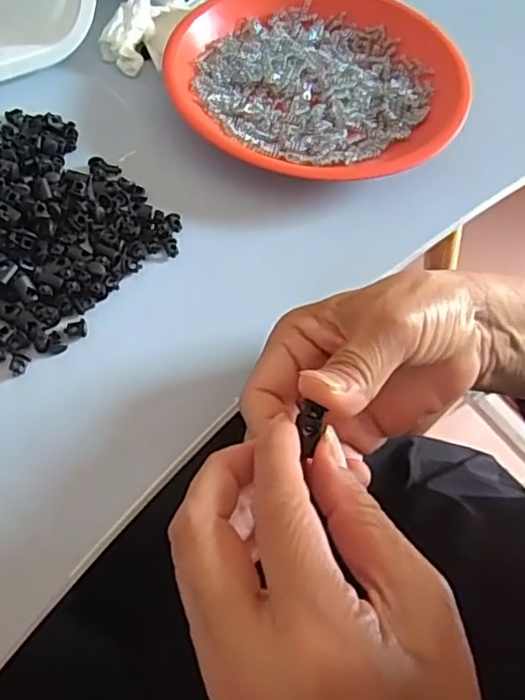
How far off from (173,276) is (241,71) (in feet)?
0.550

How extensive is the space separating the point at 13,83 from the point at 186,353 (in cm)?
22.6

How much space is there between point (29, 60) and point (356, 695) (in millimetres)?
392

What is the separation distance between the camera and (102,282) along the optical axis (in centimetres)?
33.1

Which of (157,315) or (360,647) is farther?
(157,315)

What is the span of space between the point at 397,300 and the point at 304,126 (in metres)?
0.176

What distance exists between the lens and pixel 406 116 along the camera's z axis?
0.412 meters

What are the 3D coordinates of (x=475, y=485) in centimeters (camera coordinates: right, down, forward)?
(14.0, 8.6, 48.5)

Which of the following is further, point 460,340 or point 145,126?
point 145,126

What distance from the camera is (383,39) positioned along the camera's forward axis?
0.442m

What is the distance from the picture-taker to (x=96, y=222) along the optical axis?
0.349 meters

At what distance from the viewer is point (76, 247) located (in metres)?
0.339

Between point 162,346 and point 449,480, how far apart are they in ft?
0.828

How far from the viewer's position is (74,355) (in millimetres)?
316

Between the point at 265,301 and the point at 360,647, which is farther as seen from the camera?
the point at 265,301

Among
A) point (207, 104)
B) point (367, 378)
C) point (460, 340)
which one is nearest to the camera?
point (367, 378)

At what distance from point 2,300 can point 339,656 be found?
225mm

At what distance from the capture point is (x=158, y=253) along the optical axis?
352mm

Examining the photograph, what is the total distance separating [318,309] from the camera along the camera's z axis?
298mm

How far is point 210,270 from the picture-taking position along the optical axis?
359 mm

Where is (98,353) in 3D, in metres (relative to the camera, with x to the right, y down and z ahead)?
(-0.085, 0.001, 0.320)

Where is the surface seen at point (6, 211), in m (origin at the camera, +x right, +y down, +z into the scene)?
(-0.141, -0.076, 0.324)

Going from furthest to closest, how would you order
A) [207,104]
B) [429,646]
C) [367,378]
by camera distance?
[207,104], [367,378], [429,646]
